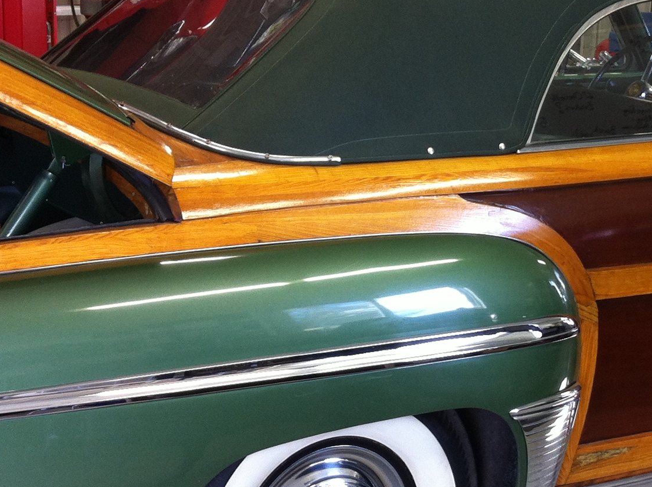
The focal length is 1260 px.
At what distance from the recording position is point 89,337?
2.18 metres

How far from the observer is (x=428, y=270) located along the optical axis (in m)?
2.50

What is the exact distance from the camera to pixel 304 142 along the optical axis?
2640 mm

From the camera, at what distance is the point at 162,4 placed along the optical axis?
3.38m

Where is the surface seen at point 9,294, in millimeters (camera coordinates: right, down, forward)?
(-531, 87, 2187)

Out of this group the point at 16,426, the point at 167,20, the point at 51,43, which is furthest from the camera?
the point at 51,43

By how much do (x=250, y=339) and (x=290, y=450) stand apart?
29 centimetres

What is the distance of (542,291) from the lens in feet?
8.51

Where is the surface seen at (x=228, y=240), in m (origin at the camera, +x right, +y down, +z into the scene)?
(-0.18, -0.01, 2.45)

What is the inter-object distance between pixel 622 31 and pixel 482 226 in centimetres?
80

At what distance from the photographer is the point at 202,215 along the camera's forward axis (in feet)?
8.15

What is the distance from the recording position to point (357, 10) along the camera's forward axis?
2.82 meters

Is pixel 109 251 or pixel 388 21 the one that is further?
pixel 388 21

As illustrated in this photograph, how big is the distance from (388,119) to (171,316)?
0.73 meters

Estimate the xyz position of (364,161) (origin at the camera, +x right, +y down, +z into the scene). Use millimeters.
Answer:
(83, -174, 2679)

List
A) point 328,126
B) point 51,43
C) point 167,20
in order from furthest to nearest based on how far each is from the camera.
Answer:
point 51,43 > point 167,20 > point 328,126

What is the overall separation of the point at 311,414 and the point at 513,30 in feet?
3.41

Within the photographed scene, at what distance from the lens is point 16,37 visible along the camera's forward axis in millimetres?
4166

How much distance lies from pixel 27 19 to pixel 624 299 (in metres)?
2.27

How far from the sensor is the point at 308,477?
2526 mm

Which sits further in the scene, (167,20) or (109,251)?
(167,20)

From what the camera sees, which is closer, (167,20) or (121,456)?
(121,456)

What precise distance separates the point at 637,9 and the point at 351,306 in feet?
4.04
